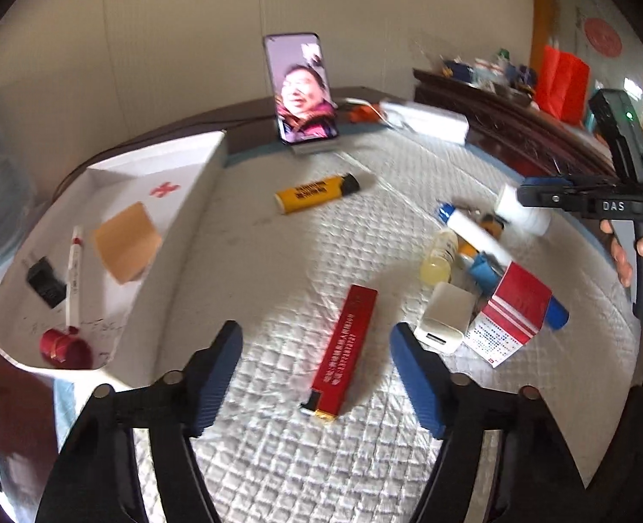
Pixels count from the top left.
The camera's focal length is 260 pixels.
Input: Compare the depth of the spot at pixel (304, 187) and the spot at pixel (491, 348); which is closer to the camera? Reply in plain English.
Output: That would be the spot at pixel (491, 348).
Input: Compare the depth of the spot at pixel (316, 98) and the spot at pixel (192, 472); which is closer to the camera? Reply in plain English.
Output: That would be the spot at pixel (192, 472).
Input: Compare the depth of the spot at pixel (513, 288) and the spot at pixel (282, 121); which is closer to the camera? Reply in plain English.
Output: That would be the spot at pixel (513, 288).
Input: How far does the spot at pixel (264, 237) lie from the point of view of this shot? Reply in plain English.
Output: The spot at pixel (264, 237) sits about 8.0in away.
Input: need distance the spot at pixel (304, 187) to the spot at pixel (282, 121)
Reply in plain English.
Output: approx 4.8in
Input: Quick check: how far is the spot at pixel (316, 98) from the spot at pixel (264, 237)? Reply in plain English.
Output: About 8.1in apart.
